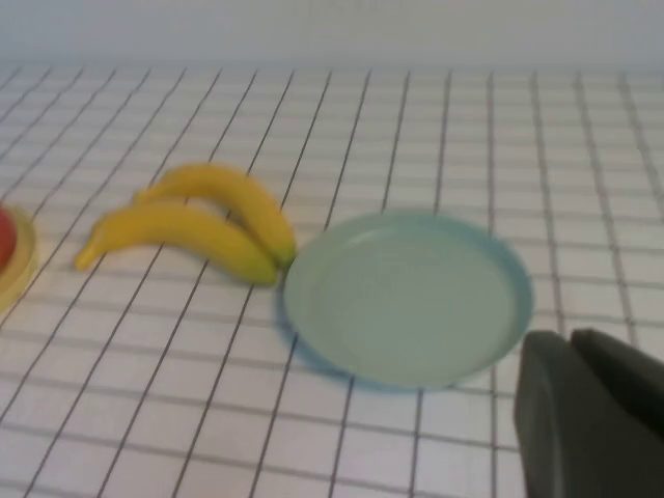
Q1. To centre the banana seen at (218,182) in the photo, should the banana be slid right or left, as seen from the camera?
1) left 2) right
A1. 2

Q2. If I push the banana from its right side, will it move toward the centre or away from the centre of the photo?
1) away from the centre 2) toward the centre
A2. 1

